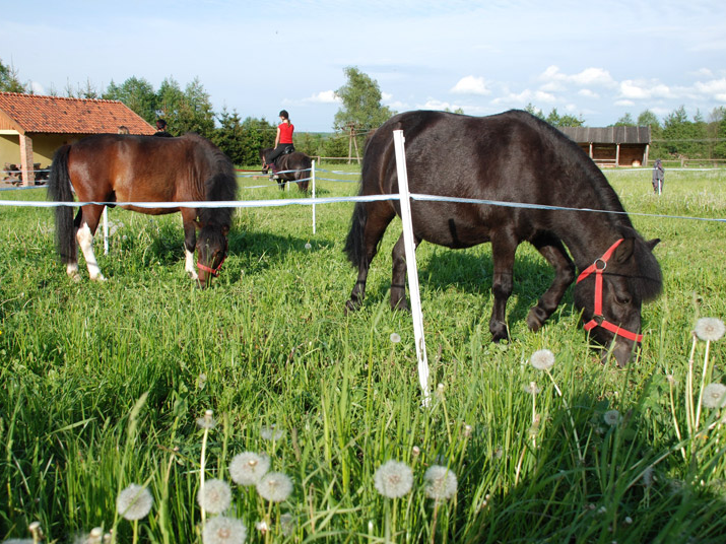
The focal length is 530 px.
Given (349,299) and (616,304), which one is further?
(349,299)

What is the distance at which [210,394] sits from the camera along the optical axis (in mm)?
2755

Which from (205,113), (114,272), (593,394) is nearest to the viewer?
(593,394)

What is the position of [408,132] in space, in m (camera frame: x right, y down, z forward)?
(0.41, -1.25, 4.73)

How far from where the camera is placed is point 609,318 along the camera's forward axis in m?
3.57

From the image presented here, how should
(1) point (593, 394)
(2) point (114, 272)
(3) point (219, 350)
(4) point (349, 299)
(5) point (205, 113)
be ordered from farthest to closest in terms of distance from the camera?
(5) point (205, 113) > (2) point (114, 272) > (4) point (349, 299) > (3) point (219, 350) > (1) point (593, 394)

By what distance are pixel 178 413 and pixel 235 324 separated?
1.12 m

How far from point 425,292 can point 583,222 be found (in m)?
1.76

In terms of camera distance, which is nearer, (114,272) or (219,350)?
(219,350)

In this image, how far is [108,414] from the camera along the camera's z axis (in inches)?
102

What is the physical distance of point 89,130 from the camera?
112 ft

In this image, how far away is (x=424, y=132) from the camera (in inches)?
182

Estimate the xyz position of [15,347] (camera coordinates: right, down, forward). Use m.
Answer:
(-2.09, 0.46, 3.23)

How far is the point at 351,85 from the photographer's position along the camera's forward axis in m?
79.2

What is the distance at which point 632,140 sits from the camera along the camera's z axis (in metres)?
55.6

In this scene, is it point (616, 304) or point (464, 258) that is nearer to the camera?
point (616, 304)

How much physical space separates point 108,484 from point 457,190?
3.28 metres

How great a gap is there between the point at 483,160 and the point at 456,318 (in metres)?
1.31

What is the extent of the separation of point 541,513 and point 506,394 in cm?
55

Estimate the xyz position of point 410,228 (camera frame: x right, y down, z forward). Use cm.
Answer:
(24, -22, 265)

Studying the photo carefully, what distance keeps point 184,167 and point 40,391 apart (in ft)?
14.7

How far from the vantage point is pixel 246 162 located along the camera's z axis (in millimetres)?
43412

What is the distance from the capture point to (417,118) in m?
4.82
